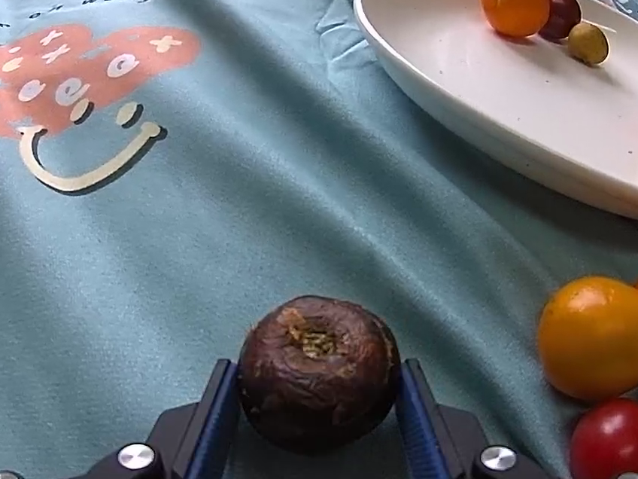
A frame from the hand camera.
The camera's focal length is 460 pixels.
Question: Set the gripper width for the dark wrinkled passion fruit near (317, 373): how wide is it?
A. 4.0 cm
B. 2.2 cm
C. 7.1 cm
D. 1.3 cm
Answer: A. 4.0 cm

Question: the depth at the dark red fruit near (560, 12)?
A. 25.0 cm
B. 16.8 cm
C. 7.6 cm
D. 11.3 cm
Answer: A. 25.0 cm

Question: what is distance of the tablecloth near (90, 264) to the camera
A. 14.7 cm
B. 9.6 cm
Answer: A. 14.7 cm

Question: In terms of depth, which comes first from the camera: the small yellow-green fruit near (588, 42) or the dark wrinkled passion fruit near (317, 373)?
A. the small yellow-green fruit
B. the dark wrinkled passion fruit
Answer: B. the dark wrinkled passion fruit

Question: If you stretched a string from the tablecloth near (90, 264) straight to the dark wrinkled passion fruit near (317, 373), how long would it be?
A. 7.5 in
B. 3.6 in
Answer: B. 3.6 in

